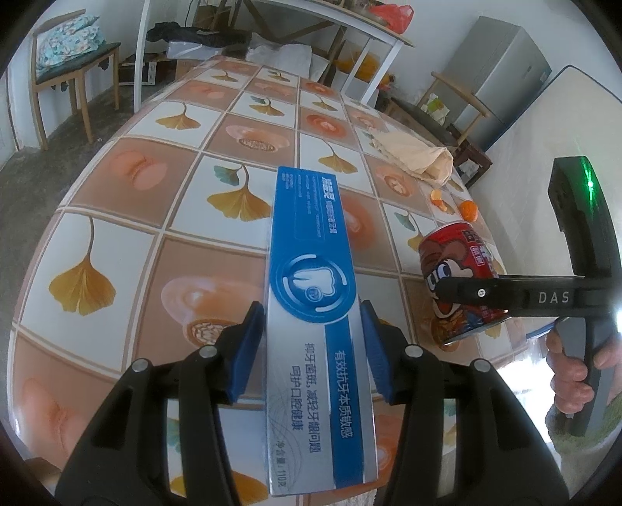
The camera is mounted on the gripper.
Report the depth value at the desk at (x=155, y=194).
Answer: ~15.2 cm
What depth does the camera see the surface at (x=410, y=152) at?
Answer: ~33.8 cm
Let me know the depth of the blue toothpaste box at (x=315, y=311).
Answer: ~10.7 cm
